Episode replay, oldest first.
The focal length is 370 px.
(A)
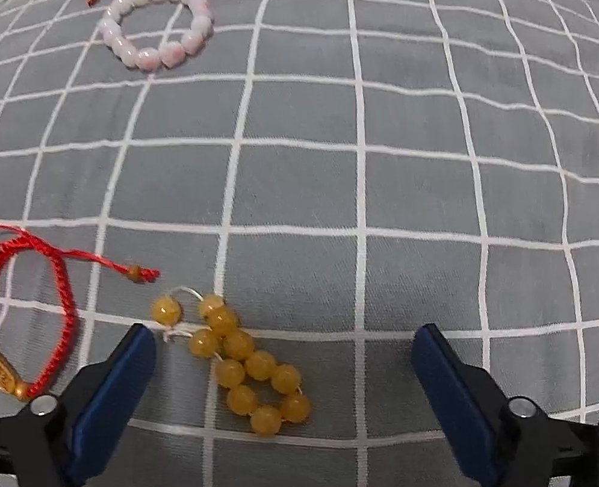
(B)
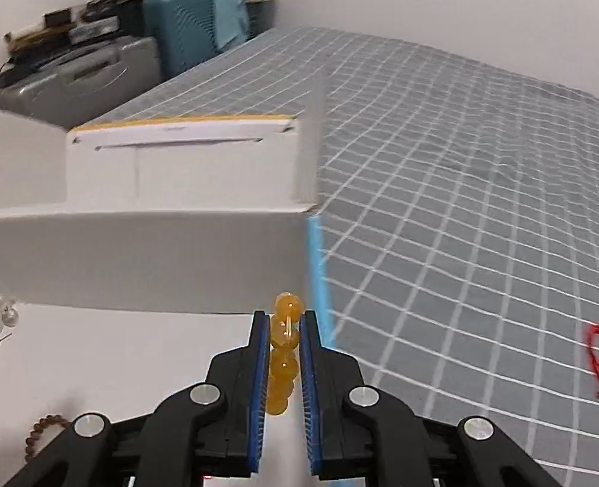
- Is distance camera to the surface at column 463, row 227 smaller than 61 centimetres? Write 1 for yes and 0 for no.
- 1
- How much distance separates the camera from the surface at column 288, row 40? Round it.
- Around 105 centimetres
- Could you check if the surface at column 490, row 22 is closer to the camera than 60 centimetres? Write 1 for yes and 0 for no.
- 0
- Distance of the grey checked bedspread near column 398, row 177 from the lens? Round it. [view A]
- Around 14 centimetres
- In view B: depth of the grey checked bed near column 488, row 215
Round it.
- Around 48 centimetres
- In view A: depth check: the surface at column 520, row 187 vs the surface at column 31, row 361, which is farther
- The surface at column 520, row 187
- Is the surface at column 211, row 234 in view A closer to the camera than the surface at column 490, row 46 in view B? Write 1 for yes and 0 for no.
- 1
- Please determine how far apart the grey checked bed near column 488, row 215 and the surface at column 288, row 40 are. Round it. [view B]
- Around 88 centimetres
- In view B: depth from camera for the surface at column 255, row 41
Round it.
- Around 105 centimetres
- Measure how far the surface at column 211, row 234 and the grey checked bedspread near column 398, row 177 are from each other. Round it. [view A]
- Around 7 centimetres
